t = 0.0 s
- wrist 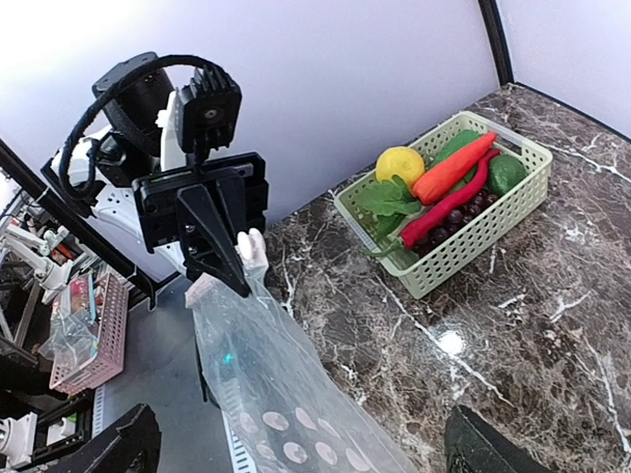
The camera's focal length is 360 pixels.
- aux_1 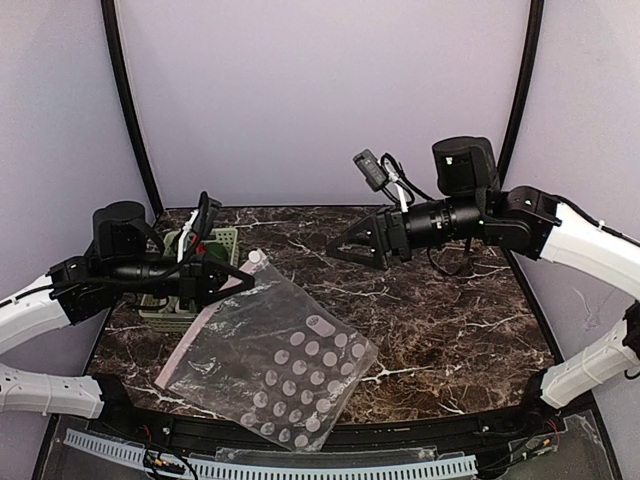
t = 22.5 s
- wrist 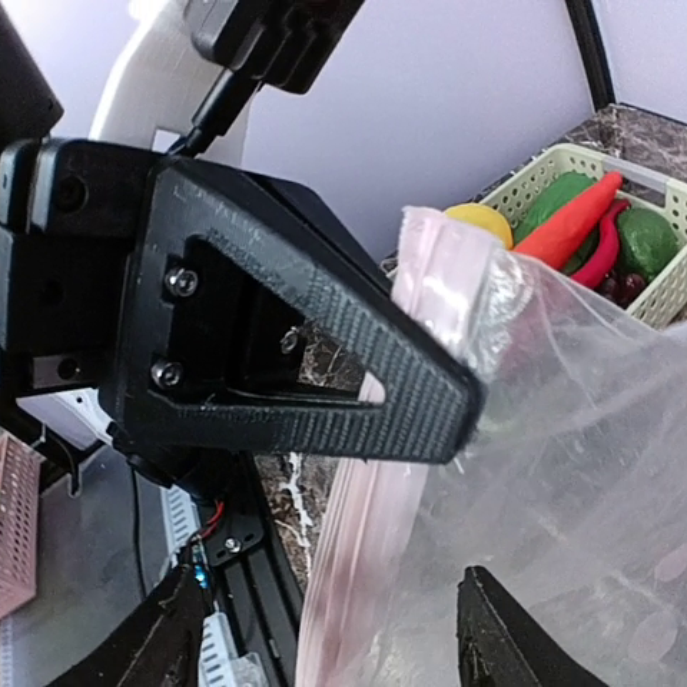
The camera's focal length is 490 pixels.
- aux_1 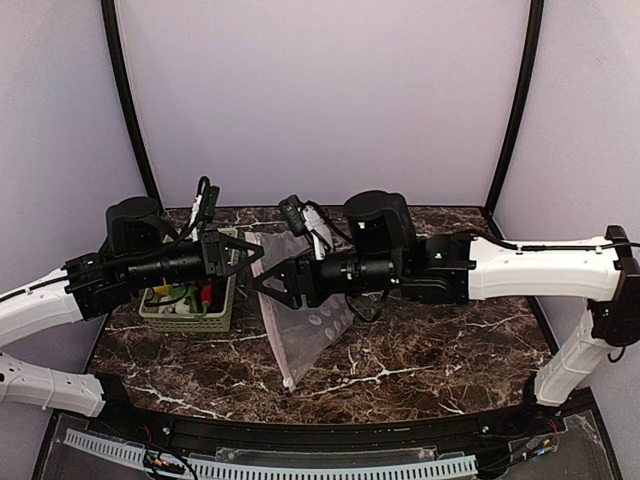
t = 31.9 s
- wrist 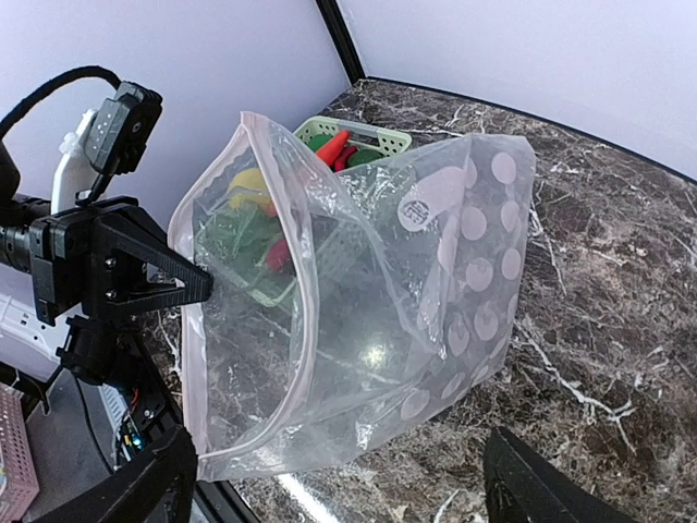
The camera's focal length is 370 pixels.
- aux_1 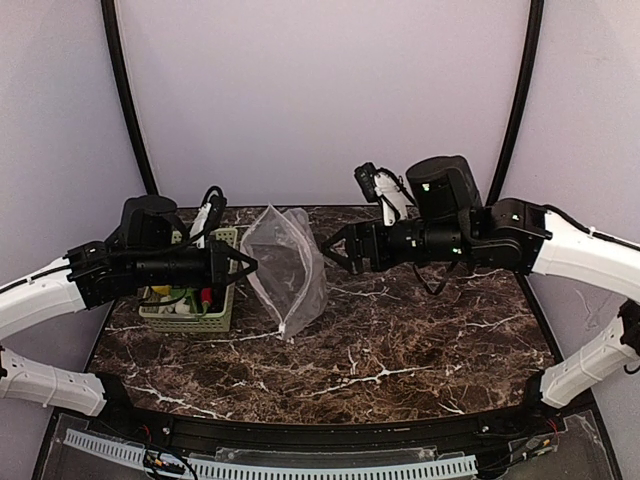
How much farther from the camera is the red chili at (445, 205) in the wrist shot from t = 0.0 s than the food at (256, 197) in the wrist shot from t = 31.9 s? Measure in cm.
25.4 centimetres
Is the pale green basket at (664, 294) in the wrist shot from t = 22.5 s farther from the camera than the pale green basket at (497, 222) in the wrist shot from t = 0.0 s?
nope
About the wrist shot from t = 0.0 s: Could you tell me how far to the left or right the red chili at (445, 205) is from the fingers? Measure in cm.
right by 19.2 centimetres
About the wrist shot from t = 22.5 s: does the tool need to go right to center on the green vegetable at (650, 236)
yep
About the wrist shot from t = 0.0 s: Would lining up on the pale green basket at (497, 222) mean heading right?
yep
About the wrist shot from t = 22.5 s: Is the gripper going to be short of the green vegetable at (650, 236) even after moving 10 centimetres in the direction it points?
yep
